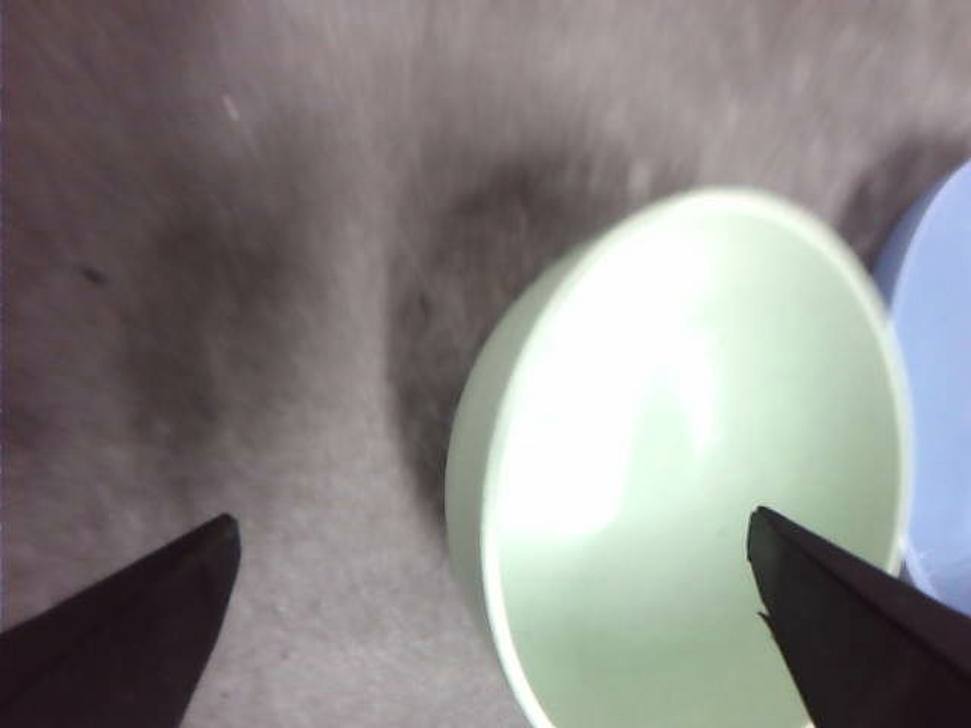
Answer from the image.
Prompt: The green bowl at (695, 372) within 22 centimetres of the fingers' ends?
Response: yes

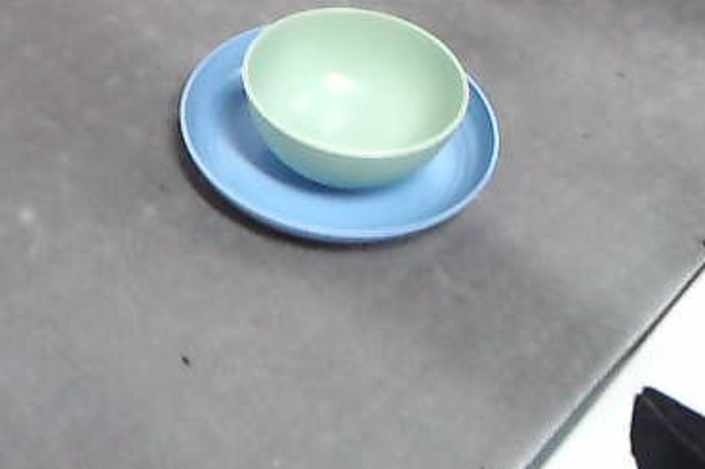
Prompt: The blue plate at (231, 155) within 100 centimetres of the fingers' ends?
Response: yes

